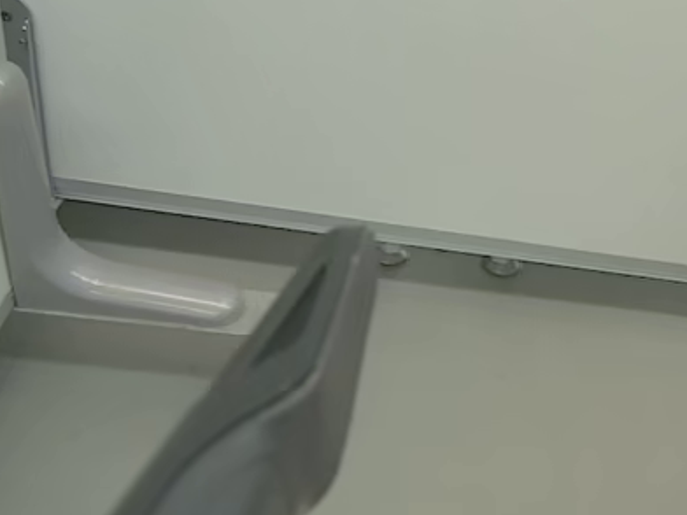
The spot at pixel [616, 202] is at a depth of 28 inches.
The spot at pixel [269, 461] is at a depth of 3 inches.
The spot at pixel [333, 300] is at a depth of 4 inches.
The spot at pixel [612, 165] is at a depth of 27 inches.
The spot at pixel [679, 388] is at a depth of 29 inches.
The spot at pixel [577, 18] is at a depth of 24 inches.
